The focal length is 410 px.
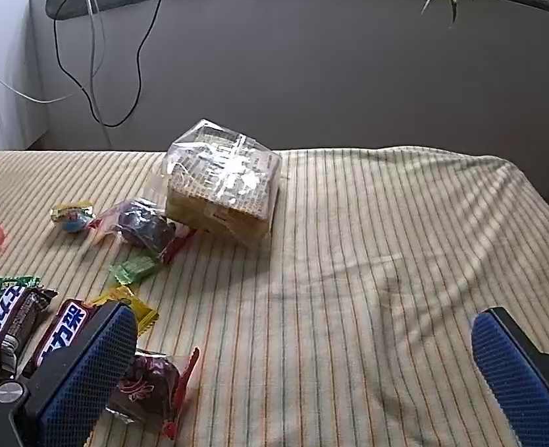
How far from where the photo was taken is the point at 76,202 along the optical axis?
13.18 inches

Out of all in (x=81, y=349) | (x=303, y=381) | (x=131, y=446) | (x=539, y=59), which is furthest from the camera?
(x=539, y=59)

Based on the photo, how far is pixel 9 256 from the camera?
0.29m

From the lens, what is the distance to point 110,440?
18.2cm

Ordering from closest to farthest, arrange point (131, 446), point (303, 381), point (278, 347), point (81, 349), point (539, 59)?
point (81, 349) → point (131, 446) → point (303, 381) → point (278, 347) → point (539, 59)

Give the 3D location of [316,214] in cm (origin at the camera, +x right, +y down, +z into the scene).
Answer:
(3.6, -0.8, 34.6)

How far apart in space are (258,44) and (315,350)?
584 mm

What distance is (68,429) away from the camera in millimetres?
69

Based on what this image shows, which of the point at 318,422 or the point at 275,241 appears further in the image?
the point at 275,241

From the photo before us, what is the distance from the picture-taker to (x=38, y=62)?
0.70 metres

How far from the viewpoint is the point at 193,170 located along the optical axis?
305mm

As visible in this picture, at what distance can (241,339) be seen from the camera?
24.4 centimetres

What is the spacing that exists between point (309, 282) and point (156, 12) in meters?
0.60

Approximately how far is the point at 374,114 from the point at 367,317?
561 mm

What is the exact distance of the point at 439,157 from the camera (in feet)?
1.34

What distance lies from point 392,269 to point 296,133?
518mm

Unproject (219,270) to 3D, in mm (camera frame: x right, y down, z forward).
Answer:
(-40, 35, 295)

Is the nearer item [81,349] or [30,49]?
[81,349]

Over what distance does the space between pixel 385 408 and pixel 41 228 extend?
1.029ft

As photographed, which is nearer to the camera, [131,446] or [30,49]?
[131,446]

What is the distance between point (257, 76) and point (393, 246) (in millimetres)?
498

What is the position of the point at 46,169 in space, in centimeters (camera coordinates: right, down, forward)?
(-25.8, -5.5, 40.2)

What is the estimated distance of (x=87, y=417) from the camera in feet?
0.25
